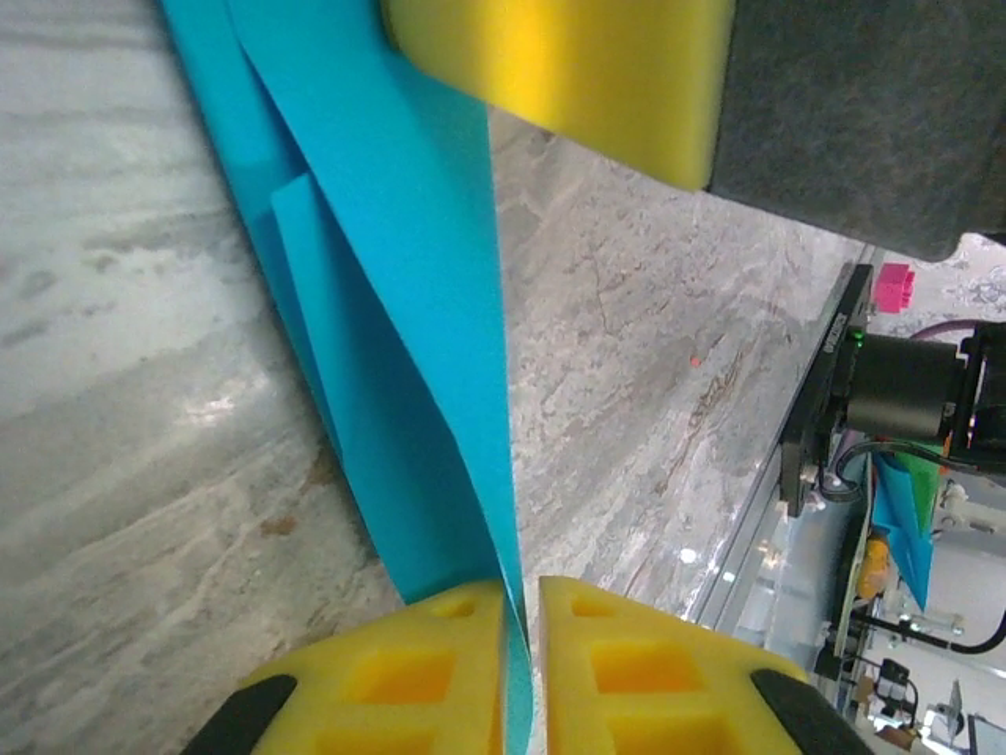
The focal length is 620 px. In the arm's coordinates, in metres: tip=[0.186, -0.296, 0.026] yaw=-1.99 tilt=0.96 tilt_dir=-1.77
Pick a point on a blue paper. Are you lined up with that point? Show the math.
Blue paper: pixel (354, 161)
Where the gripper would land, going straight down: (442, 576)
Offset right in the image ≈ -0.020 m
Offset up in the image ≈ 0.064 m
Image right, in the arm's axes = (cos(yaw), sin(yaw)) = (cos(-1.99), sin(-1.99)) = (-0.407, -0.913)
Image up, in the arm's axes = (-sin(yaw), cos(yaw)) = (0.913, -0.407)
Move = offset right × image right + offset up × image up = -0.020 × (-0.407, -0.913) + 0.064 × (0.913, -0.407) = (0.067, -0.008) m
Goal = tip + move = (0.186, -0.296) + (0.067, -0.008) = (0.253, -0.304) m
Length of the move = √(0.067² + (-0.008)²) = 0.067 m
Lined up (within 0.02 m)? 0.067 ≥ 0.02, so no
